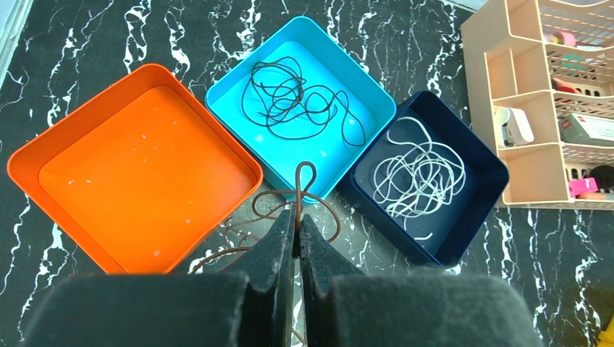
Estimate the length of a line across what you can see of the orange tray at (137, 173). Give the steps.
True size ≈ 19.1 cm
Edges: (76, 110), (202, 239)
Size in the image = √((202 − 76)² + (239 − 110)²) = 180 px
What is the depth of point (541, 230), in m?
0.51
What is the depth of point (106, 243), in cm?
34.7
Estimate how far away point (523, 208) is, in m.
0.51
